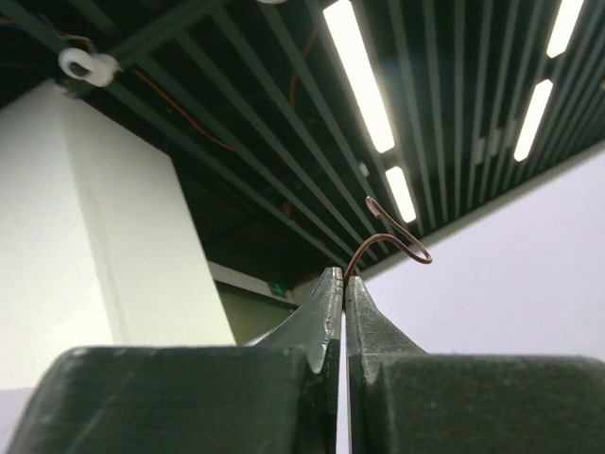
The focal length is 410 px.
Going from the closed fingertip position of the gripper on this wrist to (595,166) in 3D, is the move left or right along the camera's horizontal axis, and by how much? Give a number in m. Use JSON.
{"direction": "right", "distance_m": 0.492}

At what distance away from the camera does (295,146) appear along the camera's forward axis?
249.9 cm

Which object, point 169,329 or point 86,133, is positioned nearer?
point 169,329

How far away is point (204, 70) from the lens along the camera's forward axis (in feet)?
5.526

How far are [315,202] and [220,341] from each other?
1.836 meters

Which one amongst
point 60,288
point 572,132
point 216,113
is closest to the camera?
point 60,288

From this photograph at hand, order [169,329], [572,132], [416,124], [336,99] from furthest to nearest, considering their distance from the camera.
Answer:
[572,132] → [416,124] → [336,99] → [169,329]

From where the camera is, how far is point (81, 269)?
3.650 feet

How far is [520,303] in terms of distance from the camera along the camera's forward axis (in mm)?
635

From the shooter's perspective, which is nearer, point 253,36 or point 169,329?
point 169,329

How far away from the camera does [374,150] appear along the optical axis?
2.646m

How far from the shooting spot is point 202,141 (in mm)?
2199

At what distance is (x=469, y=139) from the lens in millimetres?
3084

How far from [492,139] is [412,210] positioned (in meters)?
0.948

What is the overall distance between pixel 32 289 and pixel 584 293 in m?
1.281

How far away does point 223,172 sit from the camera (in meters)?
2.392

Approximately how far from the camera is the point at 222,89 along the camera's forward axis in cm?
180.5

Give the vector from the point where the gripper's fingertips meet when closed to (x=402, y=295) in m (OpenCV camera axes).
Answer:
(0.164, 0.103, 0.570)

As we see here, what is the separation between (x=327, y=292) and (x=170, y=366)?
0.087 metres

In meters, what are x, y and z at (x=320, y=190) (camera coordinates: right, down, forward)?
(0.141, -0.263, 2.978)

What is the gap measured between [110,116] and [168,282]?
826mm

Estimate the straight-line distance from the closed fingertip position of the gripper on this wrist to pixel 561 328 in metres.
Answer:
0.615

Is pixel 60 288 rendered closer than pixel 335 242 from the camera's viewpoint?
Yes

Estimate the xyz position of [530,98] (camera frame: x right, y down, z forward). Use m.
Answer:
(1.713, -0.964, 2.889)

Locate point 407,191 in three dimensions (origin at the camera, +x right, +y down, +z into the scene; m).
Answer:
(0.908, -0.303, 3.432)

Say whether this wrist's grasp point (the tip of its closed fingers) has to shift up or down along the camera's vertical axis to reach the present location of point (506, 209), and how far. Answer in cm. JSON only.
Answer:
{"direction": "up", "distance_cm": 5.1}

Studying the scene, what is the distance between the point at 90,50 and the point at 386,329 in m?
1.491
